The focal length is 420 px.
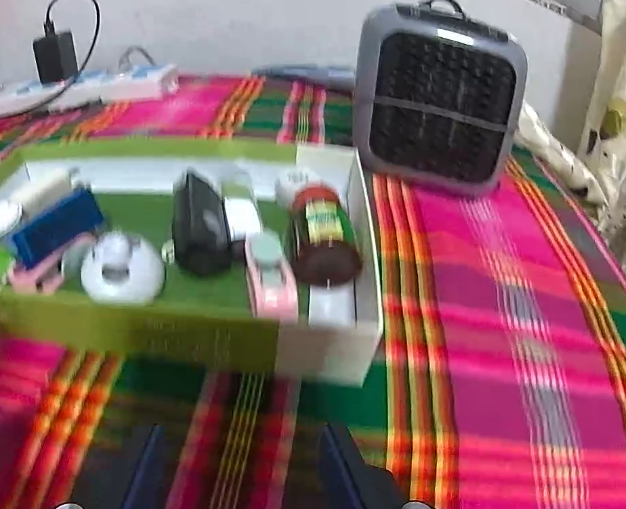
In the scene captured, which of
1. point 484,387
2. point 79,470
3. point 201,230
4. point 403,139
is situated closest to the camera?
point 79,470

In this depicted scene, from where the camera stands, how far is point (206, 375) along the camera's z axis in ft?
0.526

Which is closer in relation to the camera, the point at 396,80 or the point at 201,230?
the point at 201,230

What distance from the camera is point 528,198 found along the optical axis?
336 millimetres

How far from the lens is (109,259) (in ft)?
0.570

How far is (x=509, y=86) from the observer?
0.244 meters

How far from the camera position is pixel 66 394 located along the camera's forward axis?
5.58 inches

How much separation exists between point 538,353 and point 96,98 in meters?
0.483

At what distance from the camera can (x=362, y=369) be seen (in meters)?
0.160

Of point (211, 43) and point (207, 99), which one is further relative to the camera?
point (211, 43)

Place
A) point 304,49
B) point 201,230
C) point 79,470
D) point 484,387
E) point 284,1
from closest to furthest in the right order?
point 79,470
point 484,387
point 201,230
point 284,1
point 304,49

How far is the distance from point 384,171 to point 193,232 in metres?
0.161

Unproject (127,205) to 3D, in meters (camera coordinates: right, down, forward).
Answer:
(-0.116, -0.034, 0.246)

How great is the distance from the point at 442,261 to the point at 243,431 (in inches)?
6.02

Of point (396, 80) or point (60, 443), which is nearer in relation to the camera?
point (60, 443)

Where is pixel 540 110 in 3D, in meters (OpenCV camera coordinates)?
(0.417, -0.272, 0.644)

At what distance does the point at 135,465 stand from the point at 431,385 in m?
0.131

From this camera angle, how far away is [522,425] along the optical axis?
6.24 inches

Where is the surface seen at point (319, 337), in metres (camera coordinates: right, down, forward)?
(0.003, 0.030, 0.148)

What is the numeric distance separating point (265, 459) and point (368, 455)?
0.039 metres

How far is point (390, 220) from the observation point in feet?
0.871

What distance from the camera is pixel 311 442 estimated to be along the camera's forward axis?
0.144 m

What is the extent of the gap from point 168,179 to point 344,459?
0.746 feet
